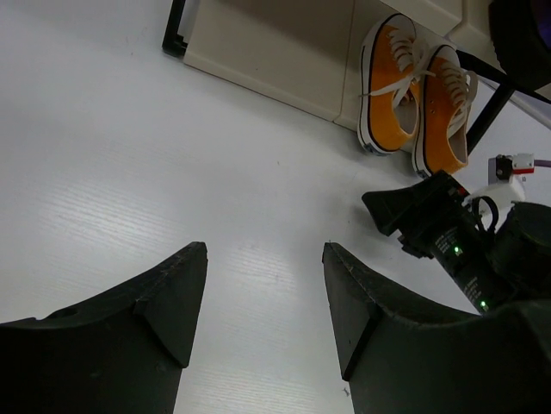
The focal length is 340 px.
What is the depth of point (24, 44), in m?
0.374
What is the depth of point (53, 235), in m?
0.354
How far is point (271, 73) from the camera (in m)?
0.458
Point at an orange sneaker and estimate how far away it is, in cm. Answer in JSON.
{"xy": [393, 60], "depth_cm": 48.2}
